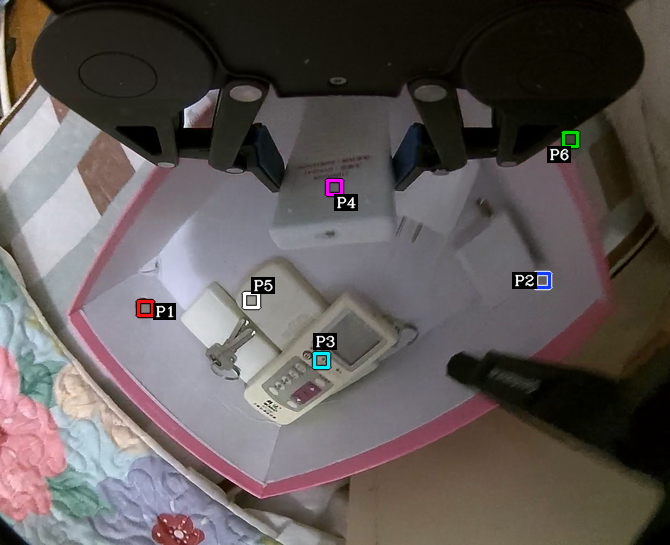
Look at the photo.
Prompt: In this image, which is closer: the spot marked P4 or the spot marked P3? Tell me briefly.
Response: The spot marked P4 sits closer.

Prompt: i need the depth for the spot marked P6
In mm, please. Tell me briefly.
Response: It's about 195 millimetres away.

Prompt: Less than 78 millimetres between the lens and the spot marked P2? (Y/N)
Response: N

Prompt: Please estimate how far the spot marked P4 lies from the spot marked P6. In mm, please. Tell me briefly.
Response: Around 226 millimetres.

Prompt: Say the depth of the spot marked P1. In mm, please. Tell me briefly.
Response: Roughly 223 millimetres.

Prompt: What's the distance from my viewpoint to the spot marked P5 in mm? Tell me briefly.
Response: About 237 millimetres from the camera.

